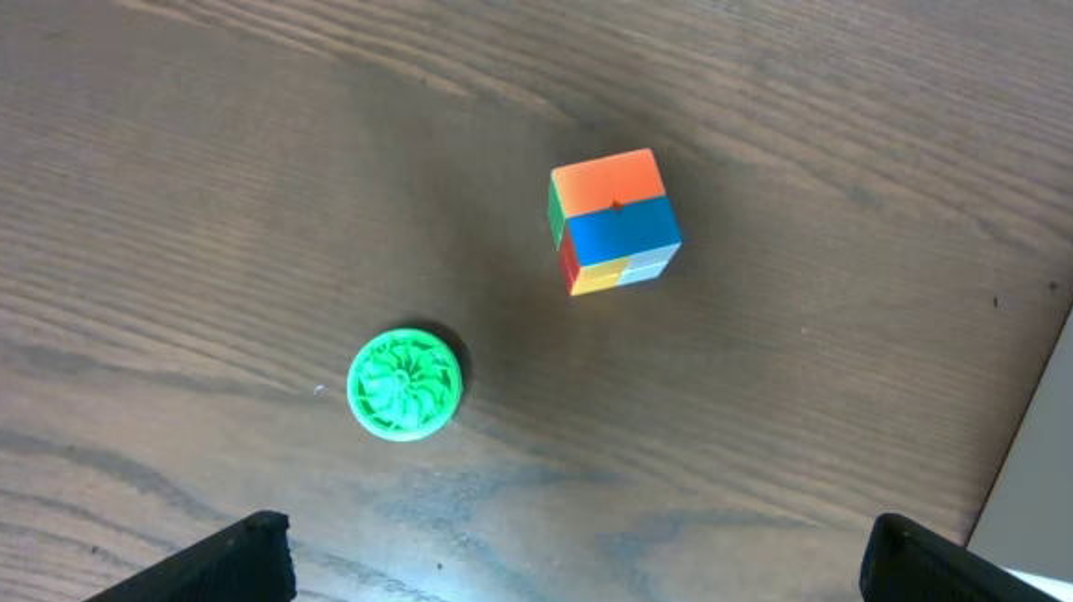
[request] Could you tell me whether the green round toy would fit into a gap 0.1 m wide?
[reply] yep
